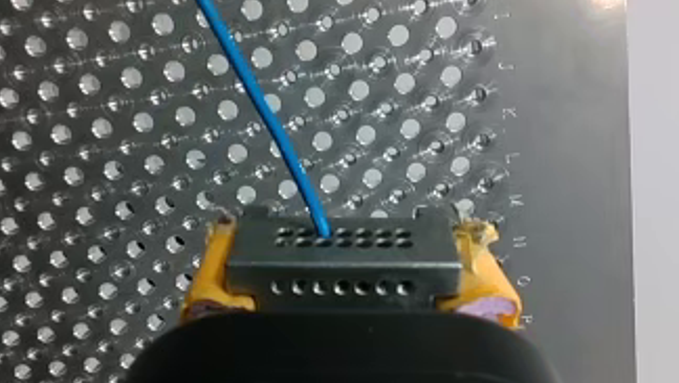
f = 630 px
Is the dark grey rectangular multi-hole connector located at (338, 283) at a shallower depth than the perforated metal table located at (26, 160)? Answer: yes
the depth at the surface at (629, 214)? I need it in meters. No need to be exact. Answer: 0.31 m
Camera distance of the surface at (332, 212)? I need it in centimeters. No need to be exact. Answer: 33 cm
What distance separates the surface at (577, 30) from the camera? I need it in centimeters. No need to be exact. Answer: 29 cm
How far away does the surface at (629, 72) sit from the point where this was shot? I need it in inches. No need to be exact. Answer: 12 in
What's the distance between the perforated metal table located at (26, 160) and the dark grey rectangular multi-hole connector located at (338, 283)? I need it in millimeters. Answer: 241 mm
